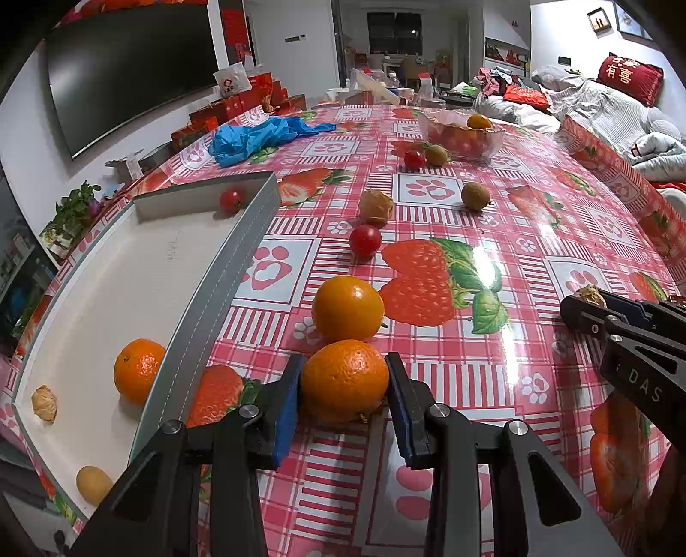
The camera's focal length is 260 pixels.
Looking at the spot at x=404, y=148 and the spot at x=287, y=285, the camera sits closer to the spot at x=287, y=285.
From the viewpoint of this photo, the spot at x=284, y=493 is four inches away.
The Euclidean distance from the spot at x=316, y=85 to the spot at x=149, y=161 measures one hundred thirty-one inches.
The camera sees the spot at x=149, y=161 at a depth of fifty-one inches.
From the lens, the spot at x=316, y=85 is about one hundred thirty inches away.
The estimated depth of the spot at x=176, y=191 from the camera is nine inches.
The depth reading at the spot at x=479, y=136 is ten inches.
